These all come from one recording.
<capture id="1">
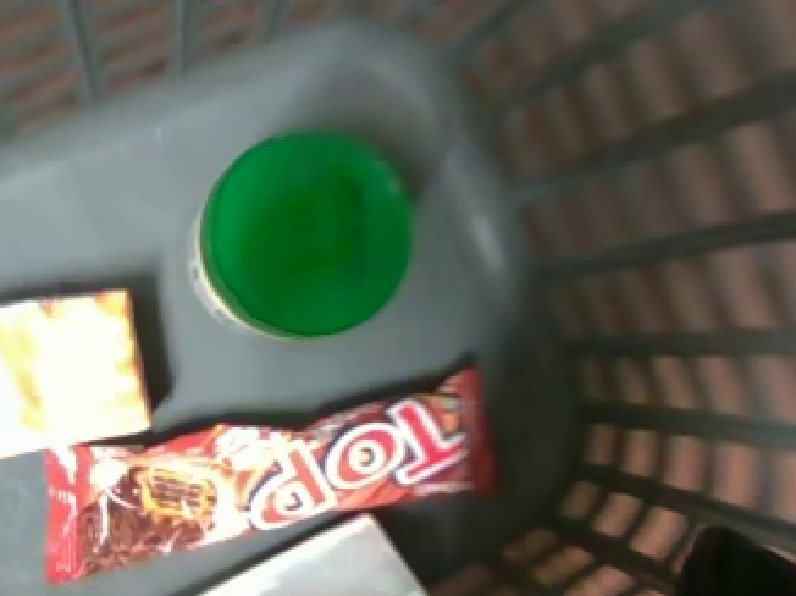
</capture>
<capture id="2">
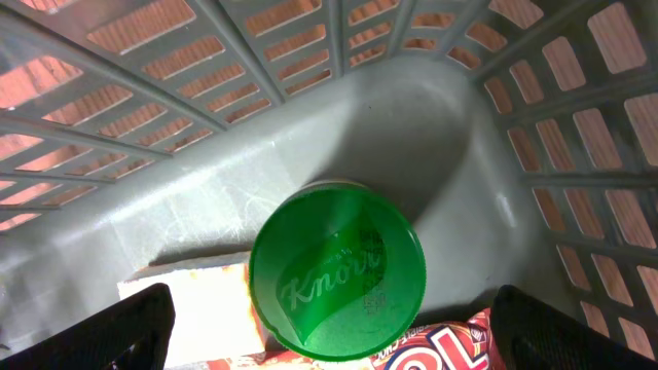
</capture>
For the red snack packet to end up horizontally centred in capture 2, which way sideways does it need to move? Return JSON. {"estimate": "left"}
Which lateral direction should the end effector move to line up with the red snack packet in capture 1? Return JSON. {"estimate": "left"}
